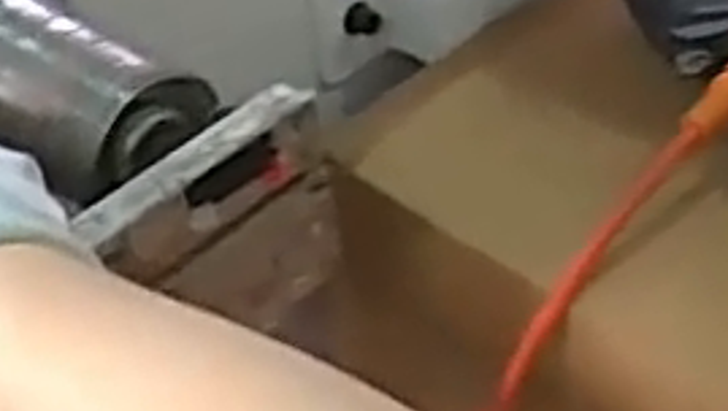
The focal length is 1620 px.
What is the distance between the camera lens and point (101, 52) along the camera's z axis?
0.559 m

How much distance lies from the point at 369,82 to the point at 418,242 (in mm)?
116

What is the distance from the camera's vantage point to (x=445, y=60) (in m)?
0.778

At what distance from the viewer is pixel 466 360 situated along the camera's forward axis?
2.449 feet

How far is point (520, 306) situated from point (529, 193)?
0.064m

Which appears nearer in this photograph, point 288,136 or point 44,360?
point 44,360

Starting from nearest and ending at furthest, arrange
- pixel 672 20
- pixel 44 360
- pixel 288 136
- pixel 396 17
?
pixel 44 360, pixel 288 136, pixel 672 20, pixel 396 17

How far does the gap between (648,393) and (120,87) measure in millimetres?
239

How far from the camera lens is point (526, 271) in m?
0.680

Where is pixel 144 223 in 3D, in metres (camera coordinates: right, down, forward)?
(-0.066, 0.005, 0.490)

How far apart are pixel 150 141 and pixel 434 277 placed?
8.11 inches

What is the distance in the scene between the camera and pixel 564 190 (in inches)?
27.52

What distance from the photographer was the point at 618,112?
2.352 feet

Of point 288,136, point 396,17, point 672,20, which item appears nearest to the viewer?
point 288,136

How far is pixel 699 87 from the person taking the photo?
2.286ft

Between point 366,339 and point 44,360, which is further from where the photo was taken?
point 366,339

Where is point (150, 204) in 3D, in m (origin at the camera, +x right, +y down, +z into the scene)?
(-0.064, -0.001, 0.491)

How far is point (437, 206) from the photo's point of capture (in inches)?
28.33

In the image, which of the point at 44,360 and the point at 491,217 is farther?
the point at 491,217

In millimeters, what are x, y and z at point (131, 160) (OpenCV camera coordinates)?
(-76, -15, 533)

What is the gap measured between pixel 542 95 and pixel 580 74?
2.0 centimetres

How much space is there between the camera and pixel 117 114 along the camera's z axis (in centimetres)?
53.6

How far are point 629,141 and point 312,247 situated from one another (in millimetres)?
206
